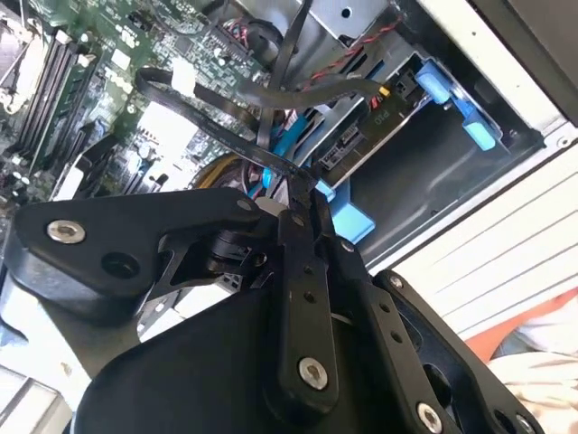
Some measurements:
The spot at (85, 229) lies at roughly 7.2cm from the camera.
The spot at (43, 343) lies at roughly 6.5cm from the camera.
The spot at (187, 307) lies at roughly 24.3cm from the camera.
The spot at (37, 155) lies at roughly 32.9cm from the camera.
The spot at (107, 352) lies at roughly 6.5cm from the camera.
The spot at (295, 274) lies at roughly 8.9cm from the camera.
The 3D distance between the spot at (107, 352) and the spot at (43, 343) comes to 1.2cm.
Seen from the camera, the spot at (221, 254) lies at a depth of 10.6cm.
